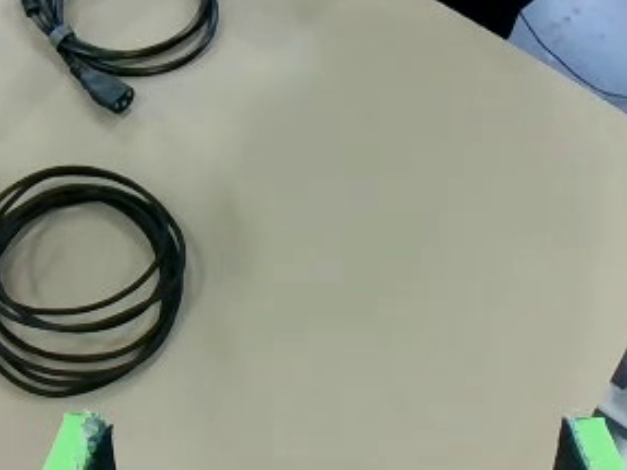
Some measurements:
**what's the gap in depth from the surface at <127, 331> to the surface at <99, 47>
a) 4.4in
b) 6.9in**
a)

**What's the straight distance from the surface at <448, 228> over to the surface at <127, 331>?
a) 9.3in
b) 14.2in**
a)

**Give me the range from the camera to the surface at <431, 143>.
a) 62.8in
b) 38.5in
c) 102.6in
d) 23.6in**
d)

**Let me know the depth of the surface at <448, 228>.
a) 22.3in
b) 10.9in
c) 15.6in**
a)

